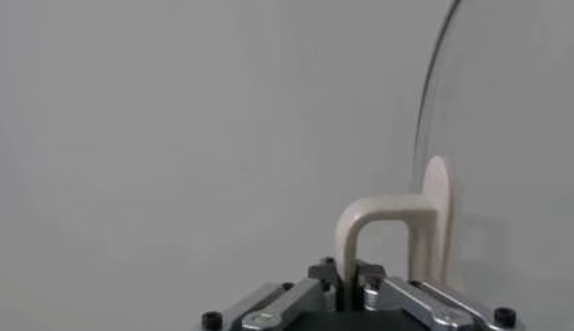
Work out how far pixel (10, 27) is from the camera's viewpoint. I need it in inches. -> 24
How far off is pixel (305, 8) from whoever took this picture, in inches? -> 21
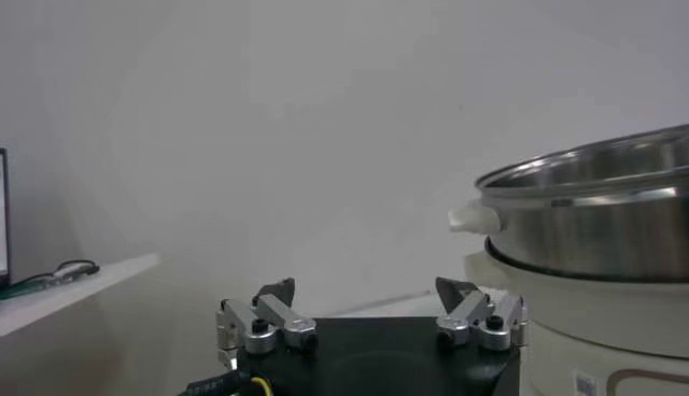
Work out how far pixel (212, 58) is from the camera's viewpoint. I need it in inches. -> 26
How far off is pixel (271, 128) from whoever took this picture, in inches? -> 26
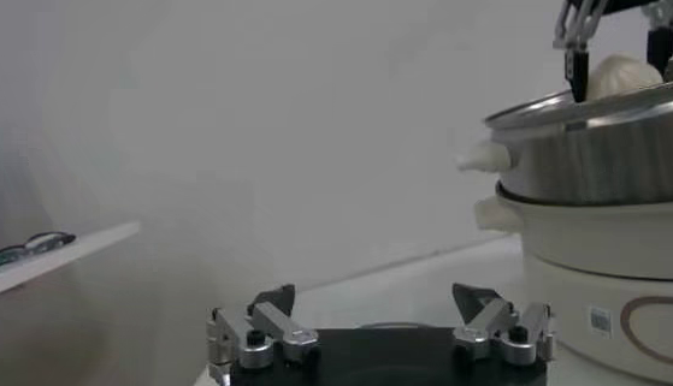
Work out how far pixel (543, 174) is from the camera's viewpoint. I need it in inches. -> 12
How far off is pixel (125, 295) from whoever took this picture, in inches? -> 30
